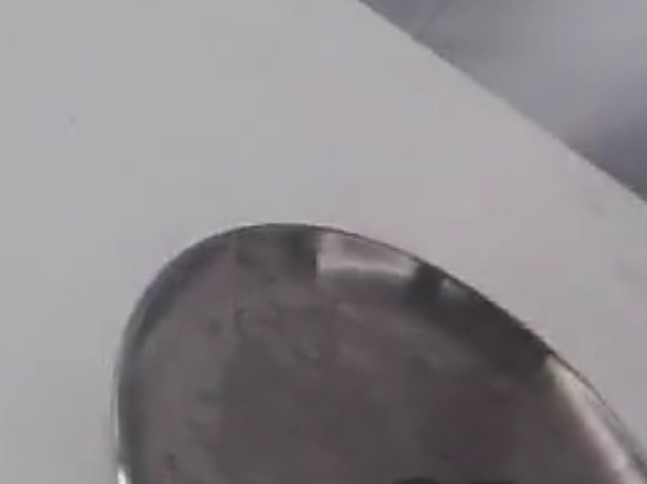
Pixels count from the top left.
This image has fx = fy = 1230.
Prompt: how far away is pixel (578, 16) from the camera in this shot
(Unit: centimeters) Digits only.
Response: 78.3

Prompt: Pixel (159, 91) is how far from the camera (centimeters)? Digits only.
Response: 53.2

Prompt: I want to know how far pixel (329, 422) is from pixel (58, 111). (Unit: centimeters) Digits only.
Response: 15.8

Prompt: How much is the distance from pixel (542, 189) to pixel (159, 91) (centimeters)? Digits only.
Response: 27.5

